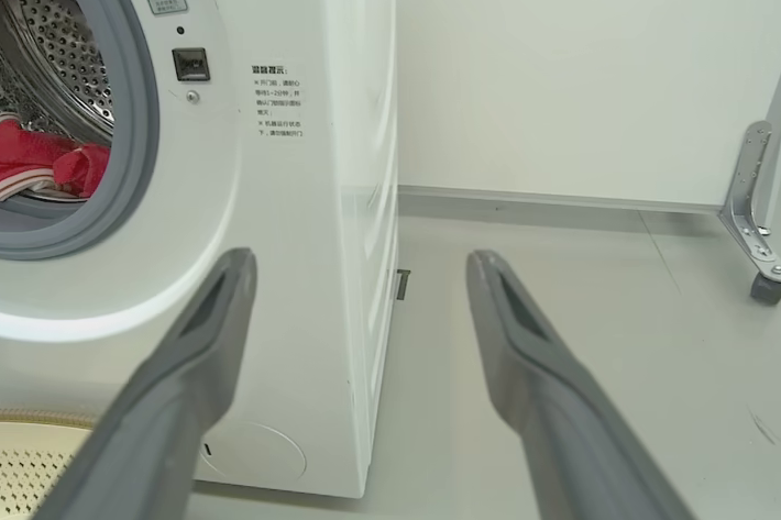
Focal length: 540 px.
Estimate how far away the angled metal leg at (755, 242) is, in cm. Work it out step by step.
Real size ≈ 24.3 cm
Endpoints: (742, 145), (763, 300)
Apparent size = √((763 − 742)² + (300 − 145)²) = 156 px
Depth = focal length × real size / apparent size = 540 × 24.3 / 156 = 84.1 cm
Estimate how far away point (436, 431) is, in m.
0.648
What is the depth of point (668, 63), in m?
0.785
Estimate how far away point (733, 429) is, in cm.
62.4
